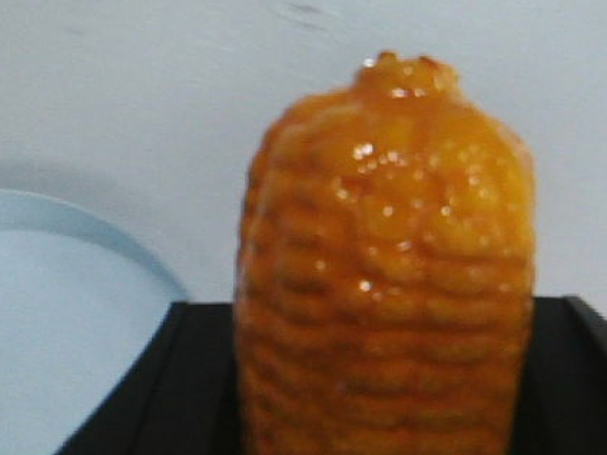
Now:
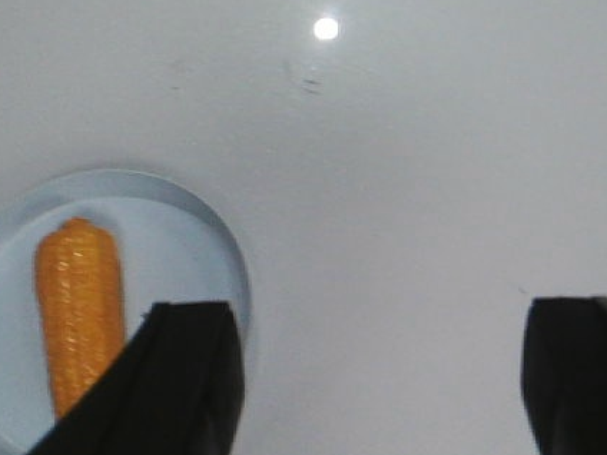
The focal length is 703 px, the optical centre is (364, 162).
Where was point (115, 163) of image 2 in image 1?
[6, 162]
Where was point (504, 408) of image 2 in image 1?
out of view
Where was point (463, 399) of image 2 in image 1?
out of view
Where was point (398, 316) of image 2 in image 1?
hidden
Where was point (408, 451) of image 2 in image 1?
out of view
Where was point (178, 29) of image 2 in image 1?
out of view
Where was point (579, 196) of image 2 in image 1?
out of view
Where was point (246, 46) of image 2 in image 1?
out of view
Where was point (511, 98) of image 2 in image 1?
out of view
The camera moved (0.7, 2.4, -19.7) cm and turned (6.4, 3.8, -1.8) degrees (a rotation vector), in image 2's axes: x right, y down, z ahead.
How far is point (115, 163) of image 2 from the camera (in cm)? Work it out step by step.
Match in image 1: (6, 162)
Lens distortion: small
Without the rotation = (6, 162) rotated by (-6.4, -3.8, 1.8) degrees = (-58, 230)
Parallax in x = -58 - 115 = -173 px
Pixels from centre = -58 - 364 = -422 px
Depth = (focal length · move right - pixels from centre · move ahead) / parallax = (703 · 0.7 - (-422) · (-19.7)) / (-173) = (492.1 - 8313.4) / (-173) = -7821.3 / (-173) = 45.2 cm
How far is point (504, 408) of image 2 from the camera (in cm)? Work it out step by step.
Match in image 1: out of view, so can't triangulate
Depth by eye ≈ 42.3 cm
